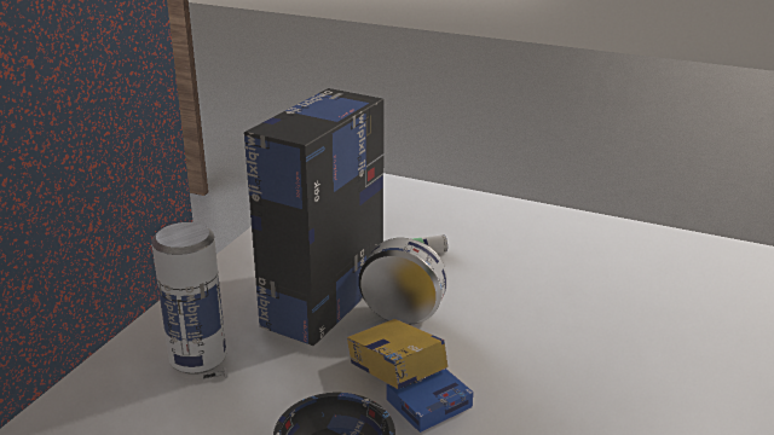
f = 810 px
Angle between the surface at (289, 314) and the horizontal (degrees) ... 90
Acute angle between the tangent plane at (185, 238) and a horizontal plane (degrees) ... 0
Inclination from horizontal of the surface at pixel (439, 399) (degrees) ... 1
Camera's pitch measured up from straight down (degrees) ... 62
